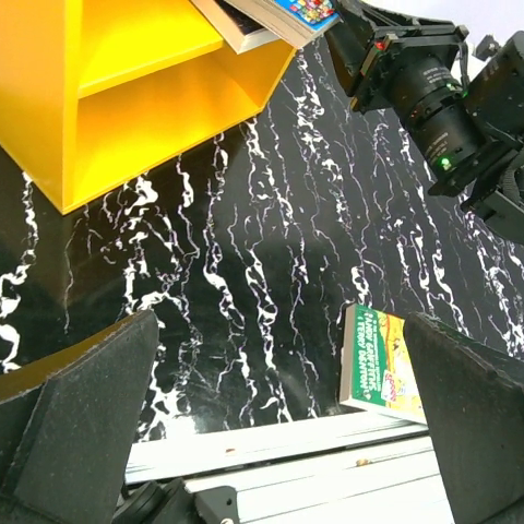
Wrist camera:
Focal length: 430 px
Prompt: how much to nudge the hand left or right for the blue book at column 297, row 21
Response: 0.5cm right

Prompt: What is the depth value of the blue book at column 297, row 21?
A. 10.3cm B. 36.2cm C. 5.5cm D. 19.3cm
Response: B.

